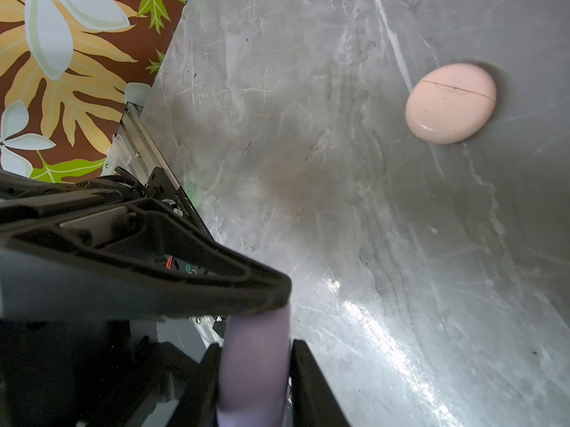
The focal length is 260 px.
What's the depth to the spot at (24, 276), in cm? A rough figure will do. Write numbers in words. -> six centimetres
Need depth of the spot at (340, 328) from the camera. Report lengths in cm. A rough figure will do. Write numbers in words. -> twenty-four centimetres
How far is the spot at (473, 63) from where the picture was taken, in cm? A rough figure will do. Write numbers in words. -> twenty centimetres
Estimate how far from the lens the spot at (4, 264) is. Report lengths in cm. A rough figure will do. Write numbers in words. -> six centimetres
What's the depth of the spot at (58, 396) in this frame, in cm? A rough figure will do. Write numbers in words. -> eight centimetres
Which is at a greater distance from the camera, the spot at (441, 170) or the spot at (21, 140)? -> the spot at (21, 140)
